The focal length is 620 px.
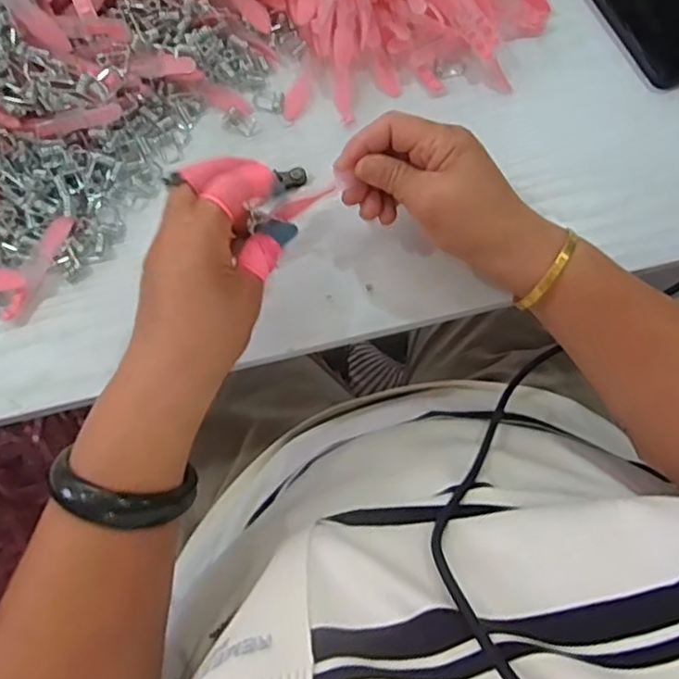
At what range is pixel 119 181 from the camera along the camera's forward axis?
0.41m

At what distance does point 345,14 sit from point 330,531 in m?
0.33

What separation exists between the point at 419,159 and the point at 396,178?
0.055ft

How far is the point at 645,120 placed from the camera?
0.42 meters

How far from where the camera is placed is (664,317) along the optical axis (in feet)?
1.14

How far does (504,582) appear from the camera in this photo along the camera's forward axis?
0.946ft

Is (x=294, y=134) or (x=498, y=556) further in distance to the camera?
(x=294, y=134)

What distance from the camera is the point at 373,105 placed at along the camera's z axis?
1.405 feet

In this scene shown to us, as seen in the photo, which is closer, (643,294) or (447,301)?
(643,294)

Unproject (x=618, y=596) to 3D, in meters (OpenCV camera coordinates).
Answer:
(0.111, 0.097, 0.269)

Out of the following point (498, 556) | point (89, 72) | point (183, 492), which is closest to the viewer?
point (498, 556)

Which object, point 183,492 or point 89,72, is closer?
point 183,492

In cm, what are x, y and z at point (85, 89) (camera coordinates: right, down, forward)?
(-16.7, -16.7, 38.6)

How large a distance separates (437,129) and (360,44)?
0.13 meters

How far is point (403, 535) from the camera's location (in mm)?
319

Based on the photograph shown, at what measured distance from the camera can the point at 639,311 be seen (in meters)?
0.35

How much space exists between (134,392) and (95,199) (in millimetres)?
166

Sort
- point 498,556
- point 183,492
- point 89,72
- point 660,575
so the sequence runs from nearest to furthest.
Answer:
point 660,575, point 498,556, point 183,492, point 89,72

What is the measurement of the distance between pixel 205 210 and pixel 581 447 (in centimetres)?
28.3

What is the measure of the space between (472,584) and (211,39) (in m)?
0.37

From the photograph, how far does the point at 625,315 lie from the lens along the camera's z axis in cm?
35.0

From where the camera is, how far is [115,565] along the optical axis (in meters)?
0.32

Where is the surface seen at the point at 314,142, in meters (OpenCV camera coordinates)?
(-0.017, -0.143, 0.421)
